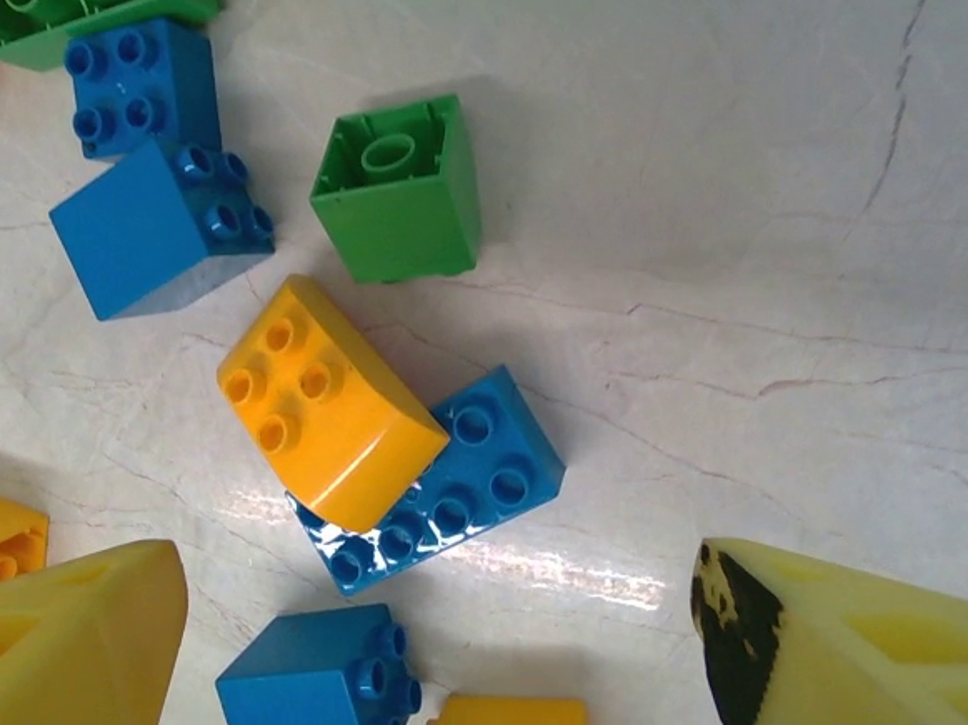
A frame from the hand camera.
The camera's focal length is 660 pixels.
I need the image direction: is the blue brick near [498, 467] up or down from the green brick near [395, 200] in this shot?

Down

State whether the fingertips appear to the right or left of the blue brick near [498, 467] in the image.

Left

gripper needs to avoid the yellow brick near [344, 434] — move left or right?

Right

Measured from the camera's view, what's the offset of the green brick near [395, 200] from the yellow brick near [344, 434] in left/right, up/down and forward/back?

1.2 centimeters to the right, 5.1 centimeters up, 0.3 centimeters back

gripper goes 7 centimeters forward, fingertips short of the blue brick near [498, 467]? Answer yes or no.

No

